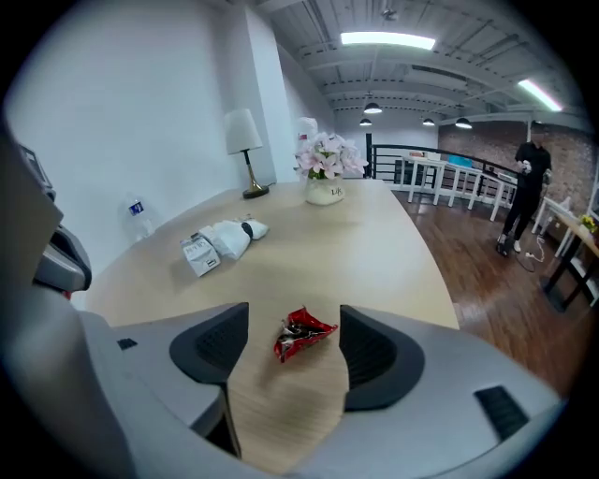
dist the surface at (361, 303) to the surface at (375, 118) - 683.5cm
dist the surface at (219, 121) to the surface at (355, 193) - 106.5cm
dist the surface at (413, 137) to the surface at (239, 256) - 709.1cm
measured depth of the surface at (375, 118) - 408.1cm
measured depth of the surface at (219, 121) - 76.6cm
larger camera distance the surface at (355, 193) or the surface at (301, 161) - the surface at (355, 193)
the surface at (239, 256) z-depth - 25.1cm
